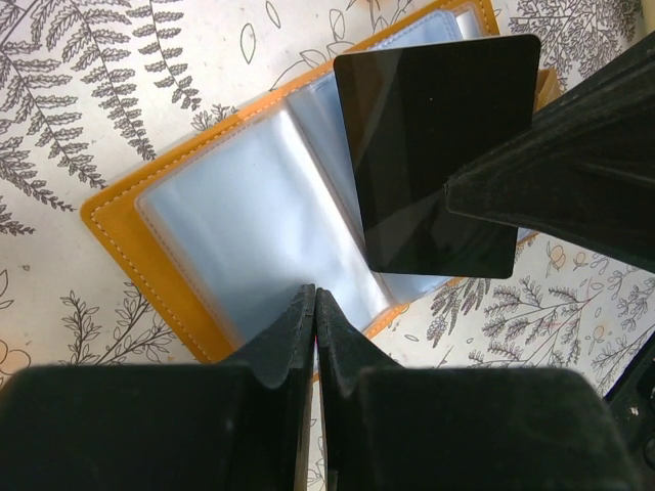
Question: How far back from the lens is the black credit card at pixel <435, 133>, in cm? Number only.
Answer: 12.0

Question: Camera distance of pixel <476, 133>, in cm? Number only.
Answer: 11.6

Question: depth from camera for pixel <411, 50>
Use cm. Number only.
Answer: 10.8

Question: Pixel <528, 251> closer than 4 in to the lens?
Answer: No

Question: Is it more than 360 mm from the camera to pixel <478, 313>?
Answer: No

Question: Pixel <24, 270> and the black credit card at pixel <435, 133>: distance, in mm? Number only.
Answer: 132

